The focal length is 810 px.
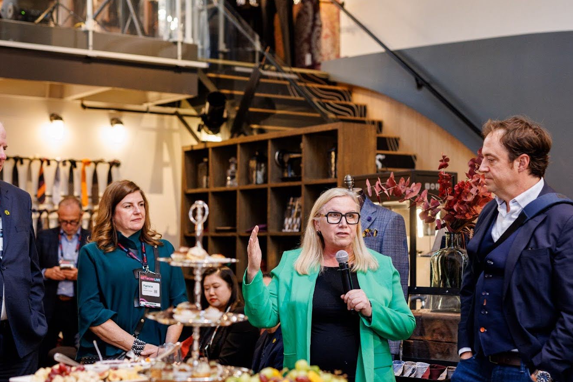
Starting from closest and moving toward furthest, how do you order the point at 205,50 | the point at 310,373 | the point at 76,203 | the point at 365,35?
1. the point at 310,373
2. the point at 76,203
3. the point at 205,50
4. the point at 365,35

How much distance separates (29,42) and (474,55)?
4.33 metres

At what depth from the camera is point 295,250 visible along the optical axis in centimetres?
316

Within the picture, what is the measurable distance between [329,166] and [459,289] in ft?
10.6

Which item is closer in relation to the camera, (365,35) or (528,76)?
(528,76)

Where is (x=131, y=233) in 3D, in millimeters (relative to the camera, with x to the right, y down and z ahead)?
(-710, 195, 3690)

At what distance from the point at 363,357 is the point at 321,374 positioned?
30.8 inches

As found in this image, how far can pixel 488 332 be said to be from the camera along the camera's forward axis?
2.80m

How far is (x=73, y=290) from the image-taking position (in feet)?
22.1

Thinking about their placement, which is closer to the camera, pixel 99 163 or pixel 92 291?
pixel 92 291

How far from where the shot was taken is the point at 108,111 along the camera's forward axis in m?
9.34

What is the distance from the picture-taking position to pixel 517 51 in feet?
25.5

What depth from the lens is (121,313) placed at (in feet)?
11.6

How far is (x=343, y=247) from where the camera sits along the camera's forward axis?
3034 millimetres

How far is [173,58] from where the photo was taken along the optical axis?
8.04 m

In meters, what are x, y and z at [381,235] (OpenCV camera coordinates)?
(0.51, 0.24, 4.34)

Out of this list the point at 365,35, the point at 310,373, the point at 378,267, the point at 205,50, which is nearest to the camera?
the point at 310,373

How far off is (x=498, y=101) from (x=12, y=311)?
5738 millimetres

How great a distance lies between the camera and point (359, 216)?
9.85 ft

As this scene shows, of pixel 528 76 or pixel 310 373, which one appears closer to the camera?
pixel 310 373

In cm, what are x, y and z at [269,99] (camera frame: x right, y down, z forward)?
(-17, -90, 793)

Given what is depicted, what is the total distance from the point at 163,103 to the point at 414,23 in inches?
119

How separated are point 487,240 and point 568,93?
4.75m
